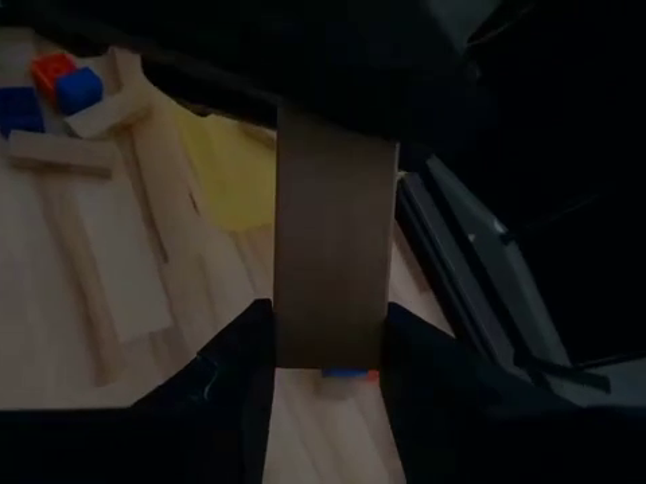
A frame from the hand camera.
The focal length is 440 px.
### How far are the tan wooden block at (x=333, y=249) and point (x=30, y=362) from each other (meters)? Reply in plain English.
The distance is about 0.280 m.

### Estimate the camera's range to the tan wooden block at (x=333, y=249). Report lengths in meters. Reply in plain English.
Maybe 0.095 m.

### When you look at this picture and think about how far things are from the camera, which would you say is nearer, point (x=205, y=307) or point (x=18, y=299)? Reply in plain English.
I'd say point (x=18, y=299).

